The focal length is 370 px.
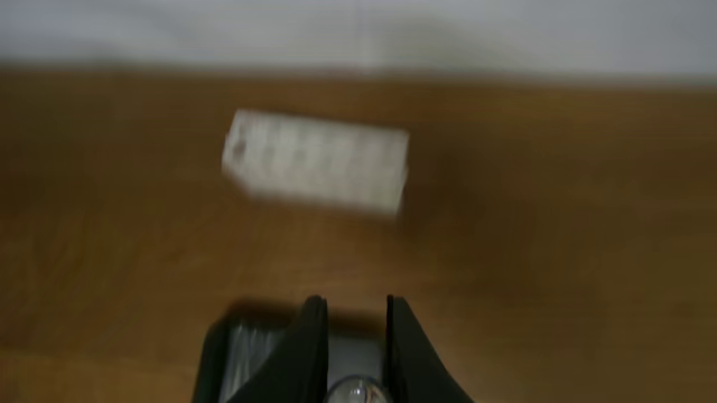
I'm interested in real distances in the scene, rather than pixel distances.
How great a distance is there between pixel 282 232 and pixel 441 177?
203mm

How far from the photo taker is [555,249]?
0.407 metres

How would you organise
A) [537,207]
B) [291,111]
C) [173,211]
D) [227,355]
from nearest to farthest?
[227,355]
[537,207]
[173,211]
[291,111]

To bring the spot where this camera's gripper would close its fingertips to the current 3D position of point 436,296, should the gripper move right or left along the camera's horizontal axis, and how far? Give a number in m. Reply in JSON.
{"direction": "right", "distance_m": 0.084}

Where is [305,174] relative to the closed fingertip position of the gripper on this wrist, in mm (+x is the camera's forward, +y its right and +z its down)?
(268, -54, -60)

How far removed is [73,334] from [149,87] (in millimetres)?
336

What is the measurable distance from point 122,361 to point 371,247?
301 millimetres

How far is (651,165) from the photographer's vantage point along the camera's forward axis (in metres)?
0.432

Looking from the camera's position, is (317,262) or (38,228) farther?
(38,228)

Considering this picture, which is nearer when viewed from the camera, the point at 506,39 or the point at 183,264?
the point at 506,39

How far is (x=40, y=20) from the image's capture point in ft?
1.431

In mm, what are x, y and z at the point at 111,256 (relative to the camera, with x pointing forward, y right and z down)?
(441, -301, 63)

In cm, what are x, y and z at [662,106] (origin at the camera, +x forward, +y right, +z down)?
(45.6, 38.2, -12.4)

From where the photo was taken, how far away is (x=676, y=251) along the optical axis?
1.301 feet

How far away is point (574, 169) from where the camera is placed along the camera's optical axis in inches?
17.20

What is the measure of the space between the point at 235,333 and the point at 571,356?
352 mm

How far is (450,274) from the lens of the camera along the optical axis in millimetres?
406

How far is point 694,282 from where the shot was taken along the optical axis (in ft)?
1.262

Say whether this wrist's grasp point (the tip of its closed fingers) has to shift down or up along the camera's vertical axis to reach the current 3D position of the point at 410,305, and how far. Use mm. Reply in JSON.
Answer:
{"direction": "down", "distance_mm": 80}

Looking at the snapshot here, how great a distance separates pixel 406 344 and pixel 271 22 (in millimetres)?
414

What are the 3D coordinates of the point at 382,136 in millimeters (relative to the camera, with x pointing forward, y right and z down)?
(372, 24, -71)

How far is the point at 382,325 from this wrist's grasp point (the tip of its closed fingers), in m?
0.312

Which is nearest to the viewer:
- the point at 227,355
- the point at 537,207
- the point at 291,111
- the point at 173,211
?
the point at 227,355

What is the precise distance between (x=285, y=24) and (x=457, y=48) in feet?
0.640

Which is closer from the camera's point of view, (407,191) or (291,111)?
(407,191)

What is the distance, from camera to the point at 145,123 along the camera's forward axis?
0.503 meters

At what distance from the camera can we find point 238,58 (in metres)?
0.465
